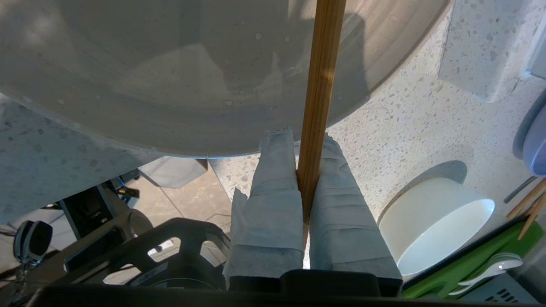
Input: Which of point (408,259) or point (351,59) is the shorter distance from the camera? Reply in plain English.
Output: point (351,59)
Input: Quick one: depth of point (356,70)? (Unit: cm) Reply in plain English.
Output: Somewhere near 15 cm.
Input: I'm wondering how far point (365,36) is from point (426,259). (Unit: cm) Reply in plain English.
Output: Looks like 28 cm.
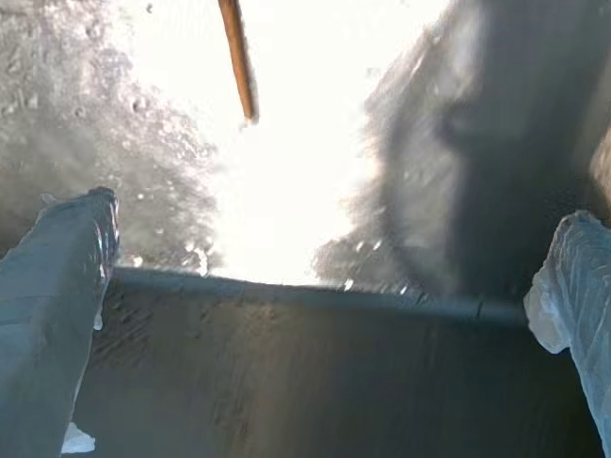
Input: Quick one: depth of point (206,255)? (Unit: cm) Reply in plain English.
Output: Somewhere near 36 cm.
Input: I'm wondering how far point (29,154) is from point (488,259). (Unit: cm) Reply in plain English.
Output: Looks like 26 cm.
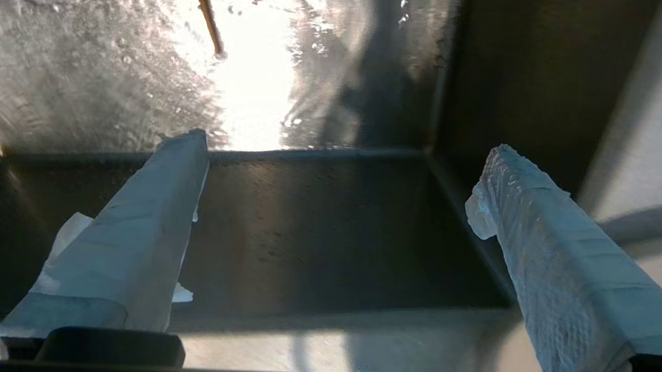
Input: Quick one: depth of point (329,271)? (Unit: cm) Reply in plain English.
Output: Somewhere near 30 cm.
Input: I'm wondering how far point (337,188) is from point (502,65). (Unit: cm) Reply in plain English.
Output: Looks like 17 cm.
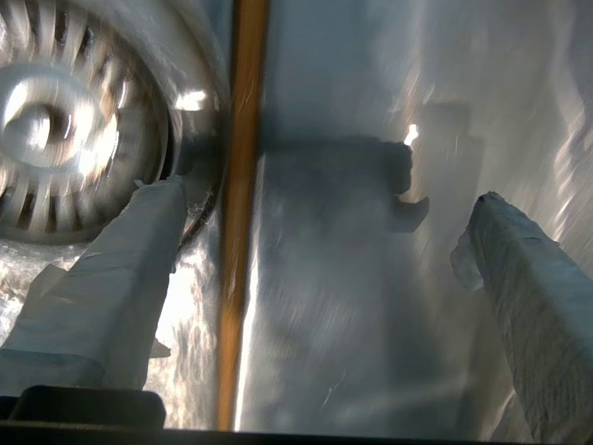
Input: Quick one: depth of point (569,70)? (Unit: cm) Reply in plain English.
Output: Somewhere near 15 cm.
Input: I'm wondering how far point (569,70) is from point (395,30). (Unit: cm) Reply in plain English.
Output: Looks like 6 cm.
